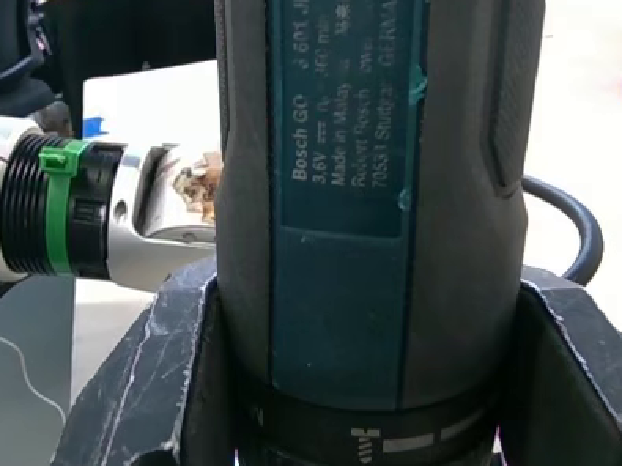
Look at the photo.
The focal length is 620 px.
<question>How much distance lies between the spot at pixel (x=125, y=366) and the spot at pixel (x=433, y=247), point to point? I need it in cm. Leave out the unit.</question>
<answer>3</answer>
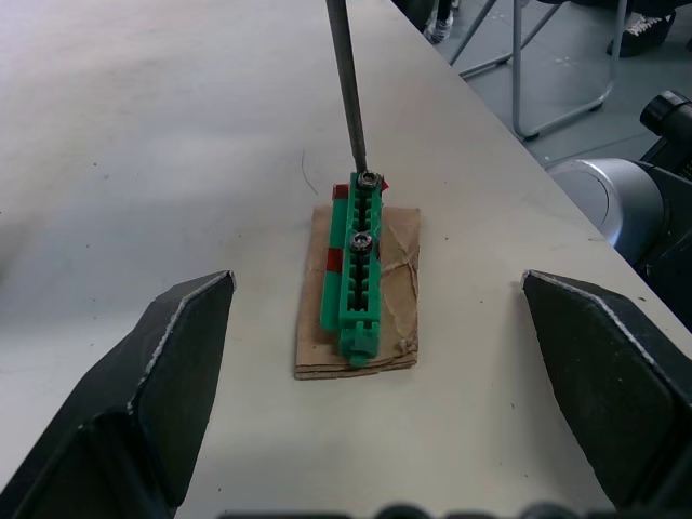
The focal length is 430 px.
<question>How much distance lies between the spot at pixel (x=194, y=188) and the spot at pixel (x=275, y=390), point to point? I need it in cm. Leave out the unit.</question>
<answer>7</answer>
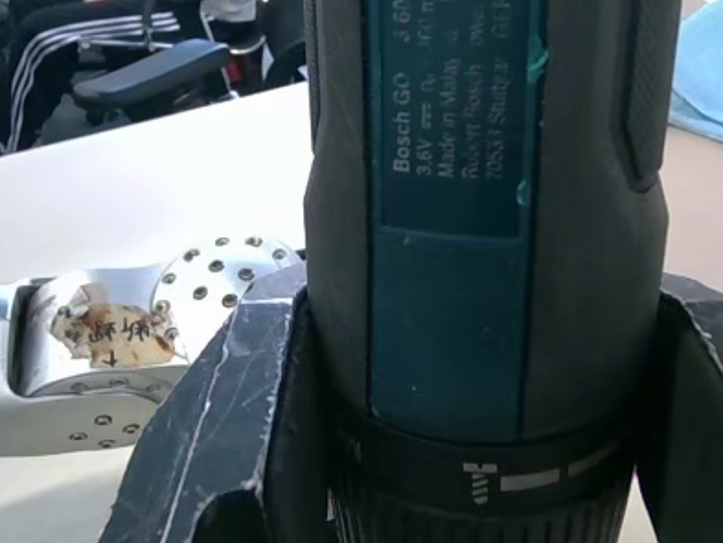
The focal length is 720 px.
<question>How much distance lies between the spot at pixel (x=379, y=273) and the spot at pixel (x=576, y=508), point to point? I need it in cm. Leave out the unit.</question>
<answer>3</answer>
